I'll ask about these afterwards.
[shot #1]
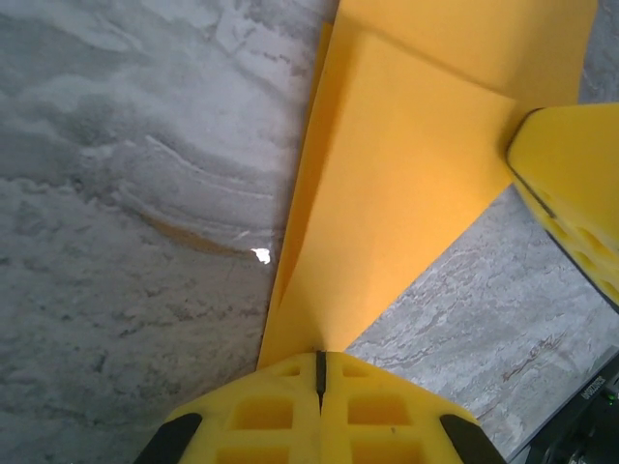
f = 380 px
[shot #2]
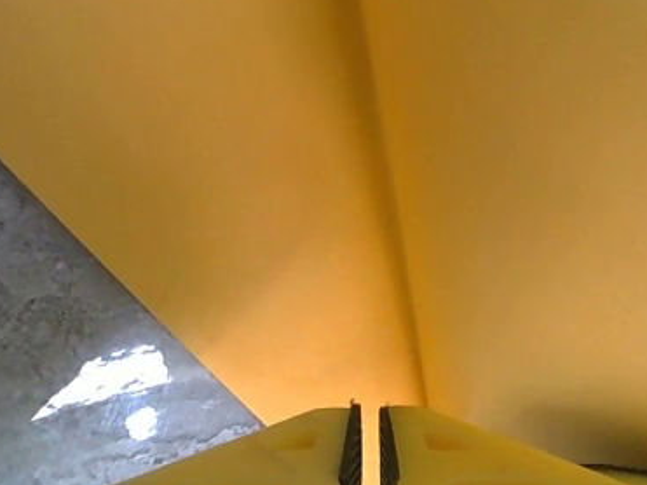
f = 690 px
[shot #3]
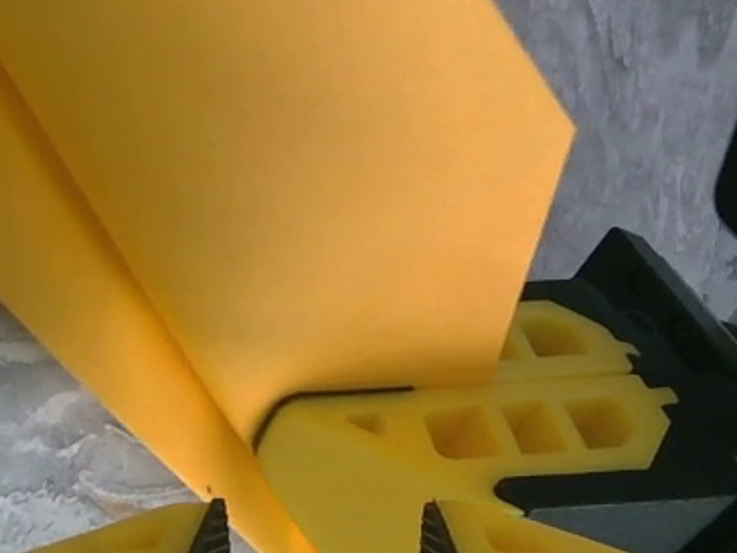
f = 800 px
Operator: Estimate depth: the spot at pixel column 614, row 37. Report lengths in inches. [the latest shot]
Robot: I'd say 11.5 inches.
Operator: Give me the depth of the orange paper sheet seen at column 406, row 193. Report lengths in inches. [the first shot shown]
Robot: It's 3.6 inches away.
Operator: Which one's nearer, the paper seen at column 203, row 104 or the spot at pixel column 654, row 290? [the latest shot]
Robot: The paper seen at column 203, row 104 is in front.
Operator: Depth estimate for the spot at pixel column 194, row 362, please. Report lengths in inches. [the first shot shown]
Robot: About 2.9 inches.
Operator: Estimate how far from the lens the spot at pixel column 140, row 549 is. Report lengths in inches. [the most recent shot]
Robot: Roughly 3.0 inches.
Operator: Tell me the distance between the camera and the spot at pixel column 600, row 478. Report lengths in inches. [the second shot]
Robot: Roughly 2.7 inches from the viewpoint.
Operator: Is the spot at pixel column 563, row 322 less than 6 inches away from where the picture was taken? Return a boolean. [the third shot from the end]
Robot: false
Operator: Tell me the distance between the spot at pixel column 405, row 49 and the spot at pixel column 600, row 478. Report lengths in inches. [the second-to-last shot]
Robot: I get 2.8 inches.
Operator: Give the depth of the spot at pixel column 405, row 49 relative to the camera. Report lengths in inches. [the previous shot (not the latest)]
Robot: I'd say 4.4 inches.
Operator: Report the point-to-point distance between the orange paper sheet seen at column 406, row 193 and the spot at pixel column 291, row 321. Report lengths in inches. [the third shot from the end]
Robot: They're about 1.6 inches apart.
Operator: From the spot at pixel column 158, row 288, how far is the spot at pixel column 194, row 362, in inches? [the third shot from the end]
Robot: Close to 0.7 inches.
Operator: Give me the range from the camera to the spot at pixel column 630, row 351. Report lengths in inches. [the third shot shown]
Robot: It's 5.8 inches away.
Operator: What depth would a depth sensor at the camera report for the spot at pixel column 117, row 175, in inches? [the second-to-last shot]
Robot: About 3.8 inches.
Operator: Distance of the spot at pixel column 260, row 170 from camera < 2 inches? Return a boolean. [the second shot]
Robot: false
